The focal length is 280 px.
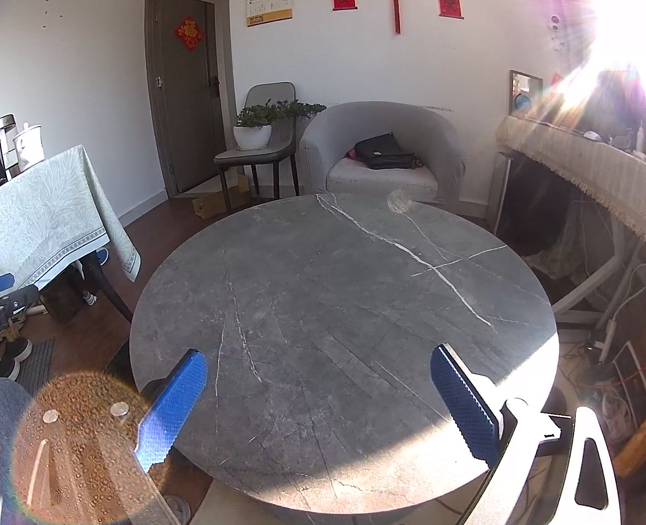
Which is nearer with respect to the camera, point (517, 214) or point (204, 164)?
point (517, 214)

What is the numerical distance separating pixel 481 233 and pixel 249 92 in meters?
1.748

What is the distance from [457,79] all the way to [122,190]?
247.9 cm

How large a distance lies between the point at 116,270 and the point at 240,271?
1.454 metres

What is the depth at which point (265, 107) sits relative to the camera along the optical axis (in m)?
1.339

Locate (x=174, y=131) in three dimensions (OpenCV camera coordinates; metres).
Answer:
(-1.329, -1.197, 2.082)

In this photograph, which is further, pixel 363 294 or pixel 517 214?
pixel 517 214

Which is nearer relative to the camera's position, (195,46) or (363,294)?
(363,294)

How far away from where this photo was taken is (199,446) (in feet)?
0.477

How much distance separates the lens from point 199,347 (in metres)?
0.221

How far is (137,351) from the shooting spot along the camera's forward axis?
0.212 metres

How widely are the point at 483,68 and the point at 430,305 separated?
169.2cm

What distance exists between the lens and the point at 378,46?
1.258 meters

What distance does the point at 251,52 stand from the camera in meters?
1.429

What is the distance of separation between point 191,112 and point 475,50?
7.904 feet

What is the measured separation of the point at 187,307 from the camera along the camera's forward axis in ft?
0.874

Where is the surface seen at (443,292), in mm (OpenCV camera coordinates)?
(124, 31, 271)

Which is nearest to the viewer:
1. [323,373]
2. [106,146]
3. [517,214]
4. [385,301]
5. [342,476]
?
[342,476]

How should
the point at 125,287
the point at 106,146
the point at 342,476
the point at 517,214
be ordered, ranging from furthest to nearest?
the point at 106,146, the point at 517,214, the point at 125,287, the point at 342,476

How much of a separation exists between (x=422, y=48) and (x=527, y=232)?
122.9 centimetres

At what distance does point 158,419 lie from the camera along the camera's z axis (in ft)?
0.209

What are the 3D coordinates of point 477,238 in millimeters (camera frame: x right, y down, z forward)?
(224, -35, 363)

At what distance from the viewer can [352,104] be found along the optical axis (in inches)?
54.89
